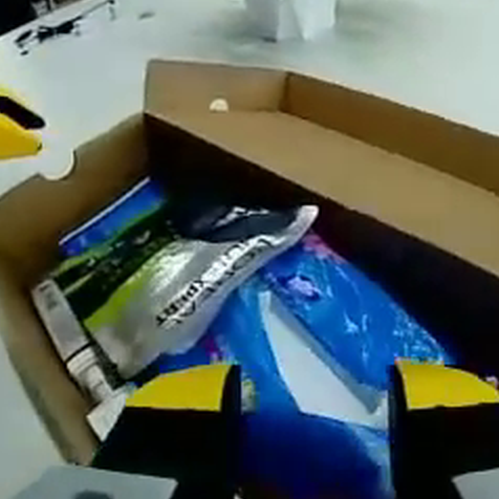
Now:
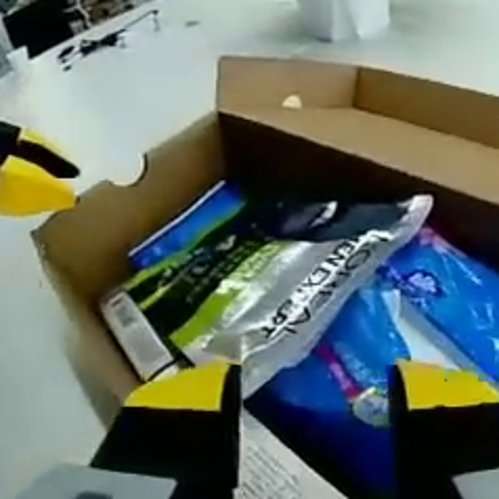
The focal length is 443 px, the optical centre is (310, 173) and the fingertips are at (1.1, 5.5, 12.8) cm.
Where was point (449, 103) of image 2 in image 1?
[371, 114]
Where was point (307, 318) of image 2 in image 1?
[193, 311]
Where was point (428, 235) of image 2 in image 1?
[313, 242]
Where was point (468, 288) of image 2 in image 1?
[343, 293]
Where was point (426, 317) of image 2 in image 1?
[297, 318]
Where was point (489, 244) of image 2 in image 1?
[375, 252]
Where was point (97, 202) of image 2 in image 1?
[29, 194]
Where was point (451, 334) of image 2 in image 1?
[320, 336]
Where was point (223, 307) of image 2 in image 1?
[130, 296]
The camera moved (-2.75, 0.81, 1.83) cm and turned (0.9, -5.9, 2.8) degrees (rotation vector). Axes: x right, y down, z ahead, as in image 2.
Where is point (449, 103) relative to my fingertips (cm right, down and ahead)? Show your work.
Same point in image 1: (371, 114)
Lens distortion: too large to triangulate
Depth ≈ 34.1 cm
Right of the camera ≈ 11.2 cm
Down from the camera ≈ -5.6 cm
Offset = (right, down, depth) - fingertips = (11.2, -5.6, 34.1) - (1.1, 5.5, 12.8) = (10.1, -11.1, 21.3) cm
Between the fingers? no
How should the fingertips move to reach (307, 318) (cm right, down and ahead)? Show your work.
Same point in image 1: (193, 311)
Lens distortion: too large to triangulate
Depth ≈ 16.2 cm
Right of the camera ≈ -0.1 cm
Down from the camera ≈ 5.5 cm
Offset = (right, down, depth) - fingertips = (-0.1, 5.5, 16.2) - (1.1, 5.5, 12.8) = (-1.2, 0.0, 3.4) cm
Between the fingers? no
